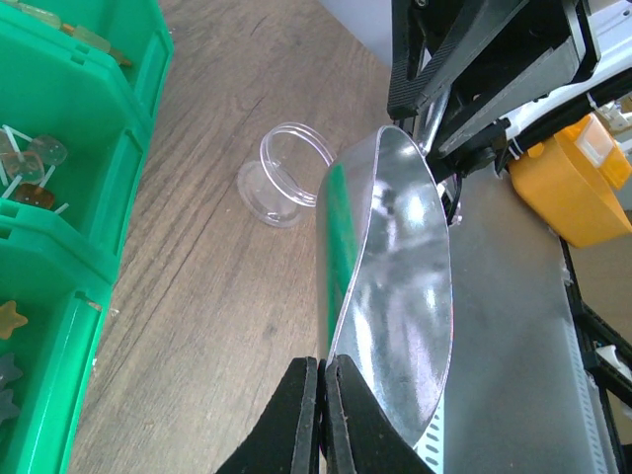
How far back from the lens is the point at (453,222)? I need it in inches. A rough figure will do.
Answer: 24 inches
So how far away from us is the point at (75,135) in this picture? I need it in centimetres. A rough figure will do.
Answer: 27 centimetres
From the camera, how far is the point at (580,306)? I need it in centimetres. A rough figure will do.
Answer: 75 centimetres
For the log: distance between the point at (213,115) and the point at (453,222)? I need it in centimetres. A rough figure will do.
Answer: 39 centimetres
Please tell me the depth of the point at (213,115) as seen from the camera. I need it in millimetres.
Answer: 396 millimetres
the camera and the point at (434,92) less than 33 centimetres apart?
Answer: yes
